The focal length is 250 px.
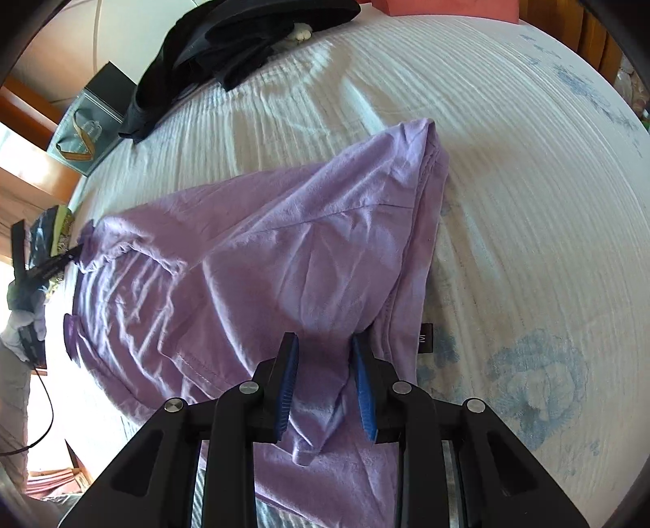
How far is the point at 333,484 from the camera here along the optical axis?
0.350 ft

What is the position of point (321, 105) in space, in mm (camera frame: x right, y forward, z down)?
(-2, 188, -152)

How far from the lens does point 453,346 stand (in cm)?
11.8

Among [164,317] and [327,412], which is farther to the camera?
[164,317]

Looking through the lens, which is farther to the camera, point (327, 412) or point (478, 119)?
point (478, 119)

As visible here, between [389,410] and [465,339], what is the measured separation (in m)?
0.07

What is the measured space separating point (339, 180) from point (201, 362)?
14.3 cm

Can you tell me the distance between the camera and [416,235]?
130 mm

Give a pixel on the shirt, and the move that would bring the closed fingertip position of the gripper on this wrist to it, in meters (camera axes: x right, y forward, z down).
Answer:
[264, 252], offset (-0.035, 0.012, -0.050)

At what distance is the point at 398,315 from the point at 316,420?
0.226 feet

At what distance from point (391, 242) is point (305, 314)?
0.06 meters

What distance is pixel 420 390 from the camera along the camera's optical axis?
0.245 ft

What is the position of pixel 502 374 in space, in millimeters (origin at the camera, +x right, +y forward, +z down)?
(99, 105, 55)

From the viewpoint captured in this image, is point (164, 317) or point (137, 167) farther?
point (137, 167)

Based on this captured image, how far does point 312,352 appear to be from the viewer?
121 mm

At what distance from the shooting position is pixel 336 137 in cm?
17.4

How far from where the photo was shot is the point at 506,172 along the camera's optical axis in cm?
12.8

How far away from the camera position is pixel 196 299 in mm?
156
